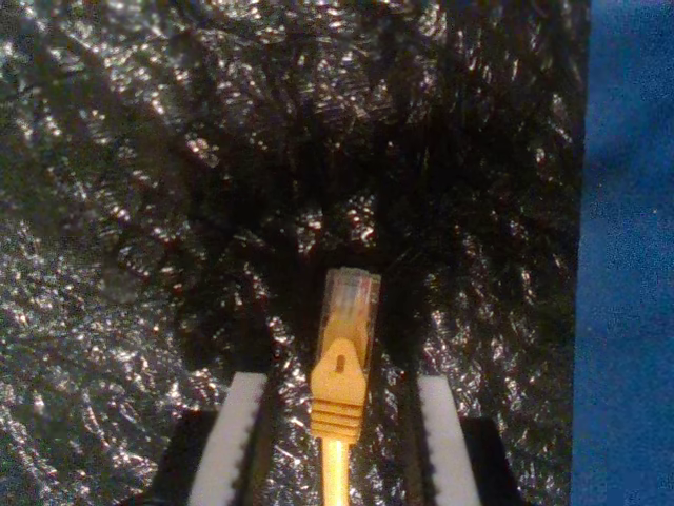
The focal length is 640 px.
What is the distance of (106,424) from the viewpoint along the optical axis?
15.1 centimetres

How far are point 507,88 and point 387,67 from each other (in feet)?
0.085

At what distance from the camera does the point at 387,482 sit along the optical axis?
17.0 cm

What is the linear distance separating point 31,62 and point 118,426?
8.3cm

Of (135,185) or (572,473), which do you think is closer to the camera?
(135,185)

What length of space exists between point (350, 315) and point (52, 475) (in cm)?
8.4

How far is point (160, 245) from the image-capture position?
0.135 metres

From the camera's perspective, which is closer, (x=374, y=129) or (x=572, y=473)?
(x=374, y=129)

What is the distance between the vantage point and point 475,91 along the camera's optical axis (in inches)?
5.21

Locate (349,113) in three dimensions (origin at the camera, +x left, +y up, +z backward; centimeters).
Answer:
(-0.1, 2.8, -13.0)

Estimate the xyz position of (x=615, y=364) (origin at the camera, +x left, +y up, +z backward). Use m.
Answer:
(-0.071, -0.030, -0.169)

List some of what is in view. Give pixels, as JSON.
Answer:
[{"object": "cable", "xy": [341, 390]}, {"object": "clear plug", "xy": [350, 299]}]

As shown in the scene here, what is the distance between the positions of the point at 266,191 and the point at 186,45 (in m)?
0.032

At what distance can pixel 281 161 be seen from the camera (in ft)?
0.432

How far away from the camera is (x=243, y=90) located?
12.5 centimetres

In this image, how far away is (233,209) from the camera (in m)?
0.134

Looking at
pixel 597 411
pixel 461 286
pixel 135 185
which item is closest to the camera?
pixel 135 185

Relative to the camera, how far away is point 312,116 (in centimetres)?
12.9
